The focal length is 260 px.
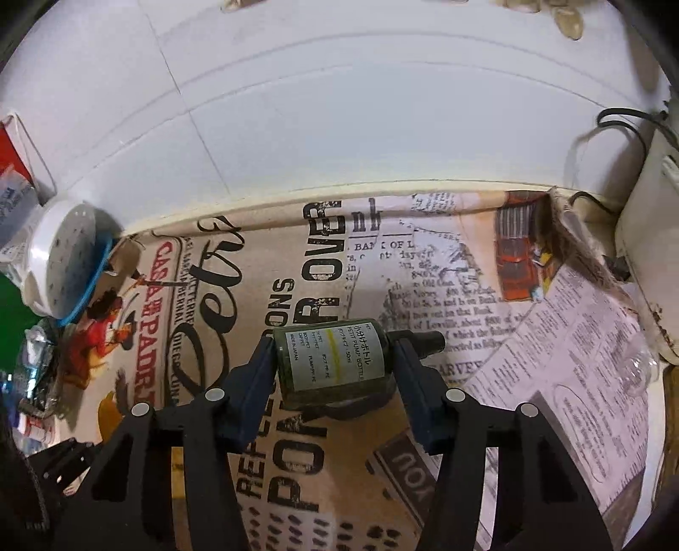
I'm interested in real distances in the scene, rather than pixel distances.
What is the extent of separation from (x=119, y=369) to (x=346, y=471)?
0.284 meters

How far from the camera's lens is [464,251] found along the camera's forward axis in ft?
0.777

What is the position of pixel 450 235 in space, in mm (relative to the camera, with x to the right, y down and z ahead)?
(124, -47, 252)

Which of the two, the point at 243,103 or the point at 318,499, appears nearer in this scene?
the point at 318,499

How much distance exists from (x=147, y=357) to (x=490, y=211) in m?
0.417

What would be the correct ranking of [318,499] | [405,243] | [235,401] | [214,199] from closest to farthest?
[235,401]
[318,499]
[405,243]
[214,199]

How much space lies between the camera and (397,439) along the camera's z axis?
0.521 ft

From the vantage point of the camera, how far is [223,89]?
0.567ft

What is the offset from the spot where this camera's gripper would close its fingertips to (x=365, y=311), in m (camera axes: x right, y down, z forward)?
(0.027, -0.010, 0.093)

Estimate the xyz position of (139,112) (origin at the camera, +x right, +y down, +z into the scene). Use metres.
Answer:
(-0.203, -0.177, 0.176)

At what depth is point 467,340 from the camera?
7.44 inches

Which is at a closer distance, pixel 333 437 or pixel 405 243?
pixel 333 437

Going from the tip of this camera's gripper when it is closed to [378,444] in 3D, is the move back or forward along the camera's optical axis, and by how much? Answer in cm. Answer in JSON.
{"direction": "forward", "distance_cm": 3.0}

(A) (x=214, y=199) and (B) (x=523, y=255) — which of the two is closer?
(B) (x=523, y=255)

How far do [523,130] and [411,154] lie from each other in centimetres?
12.6

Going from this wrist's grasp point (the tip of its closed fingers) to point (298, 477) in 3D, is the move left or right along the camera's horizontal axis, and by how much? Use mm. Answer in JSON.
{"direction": "left", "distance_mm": 25}

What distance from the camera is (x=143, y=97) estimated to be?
163mm

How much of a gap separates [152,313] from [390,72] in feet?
1.175

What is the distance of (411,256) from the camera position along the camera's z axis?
246 mm

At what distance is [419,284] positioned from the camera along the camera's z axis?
0.743 feet

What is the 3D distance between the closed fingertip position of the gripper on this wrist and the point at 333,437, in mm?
88

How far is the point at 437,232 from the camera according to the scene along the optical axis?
25.6cm

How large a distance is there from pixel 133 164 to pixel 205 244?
149 millimetres

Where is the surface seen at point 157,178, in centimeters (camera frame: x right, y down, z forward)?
(-21.5, -12.5, 25.2)

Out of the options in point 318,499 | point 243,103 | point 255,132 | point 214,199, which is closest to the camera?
point 318,499

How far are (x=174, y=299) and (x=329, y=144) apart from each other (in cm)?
24.4

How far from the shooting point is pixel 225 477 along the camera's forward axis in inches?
1.74
